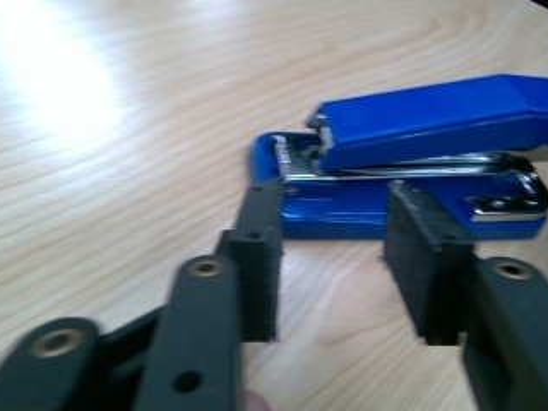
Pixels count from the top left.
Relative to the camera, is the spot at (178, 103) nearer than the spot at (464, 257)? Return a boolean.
False

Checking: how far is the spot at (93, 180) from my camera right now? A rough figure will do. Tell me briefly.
About 6 inches.

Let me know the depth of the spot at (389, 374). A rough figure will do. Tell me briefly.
Depth: 4 inches.

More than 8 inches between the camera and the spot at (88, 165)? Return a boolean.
False

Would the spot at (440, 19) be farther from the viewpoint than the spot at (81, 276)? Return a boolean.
True

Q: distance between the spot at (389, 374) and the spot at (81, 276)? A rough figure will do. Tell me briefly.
4 inches

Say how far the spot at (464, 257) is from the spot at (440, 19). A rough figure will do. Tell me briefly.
I'd say 13 inches.

